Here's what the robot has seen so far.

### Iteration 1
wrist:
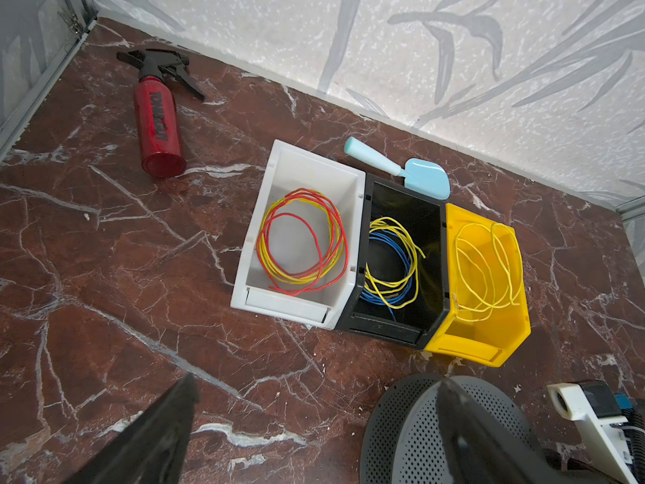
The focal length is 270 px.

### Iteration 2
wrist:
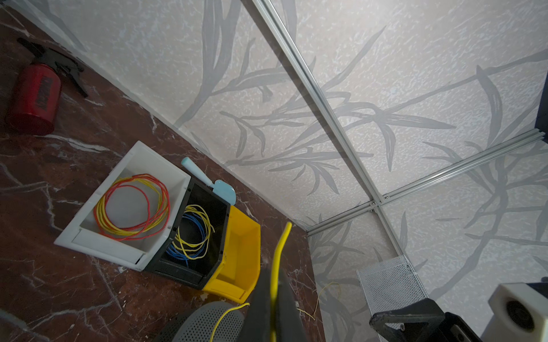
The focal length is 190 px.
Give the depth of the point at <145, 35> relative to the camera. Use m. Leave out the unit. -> 0.445
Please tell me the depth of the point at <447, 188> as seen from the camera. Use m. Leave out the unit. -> 0.785
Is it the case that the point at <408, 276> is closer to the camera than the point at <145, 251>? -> No.
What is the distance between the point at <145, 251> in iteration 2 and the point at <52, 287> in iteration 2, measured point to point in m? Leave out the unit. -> 0.107
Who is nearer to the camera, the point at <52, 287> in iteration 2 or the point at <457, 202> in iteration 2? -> point at <52, 287> in iteration 2
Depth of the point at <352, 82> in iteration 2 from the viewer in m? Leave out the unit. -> 0.552
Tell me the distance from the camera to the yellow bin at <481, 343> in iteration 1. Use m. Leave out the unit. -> 0.365
